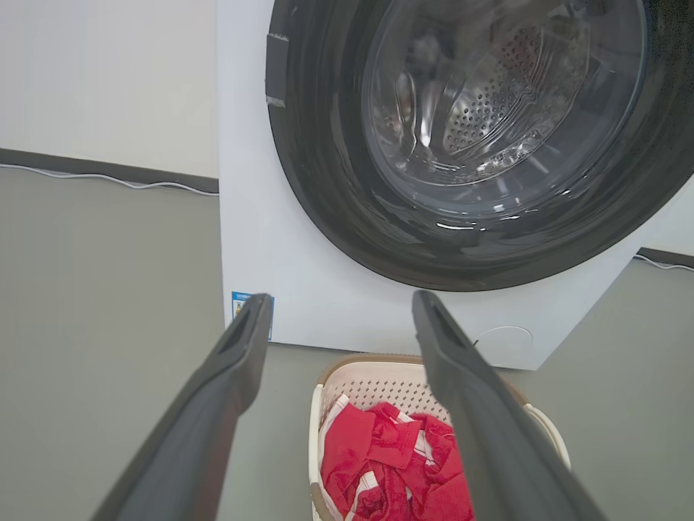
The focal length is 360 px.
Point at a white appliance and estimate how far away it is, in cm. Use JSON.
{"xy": [504, 215], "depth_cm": 46.6}
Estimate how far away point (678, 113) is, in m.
0.360
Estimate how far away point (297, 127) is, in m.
0.361
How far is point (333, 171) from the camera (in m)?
0.395
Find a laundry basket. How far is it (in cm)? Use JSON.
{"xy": [375, 378], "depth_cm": 49.9}
